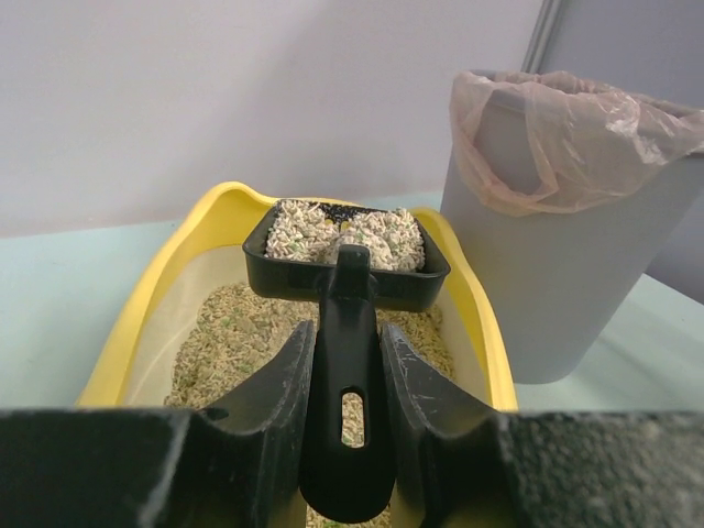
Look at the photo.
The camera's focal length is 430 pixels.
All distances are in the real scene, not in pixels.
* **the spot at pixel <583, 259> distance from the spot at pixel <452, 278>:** 109 millimeters
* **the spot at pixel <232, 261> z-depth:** 442 millimeters
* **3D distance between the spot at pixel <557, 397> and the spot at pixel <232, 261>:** 363 millimeters
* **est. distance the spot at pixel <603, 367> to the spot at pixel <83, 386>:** 535 millimeters
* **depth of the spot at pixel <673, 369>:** 510 millimeters
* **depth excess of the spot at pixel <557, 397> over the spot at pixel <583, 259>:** 85 millimeters
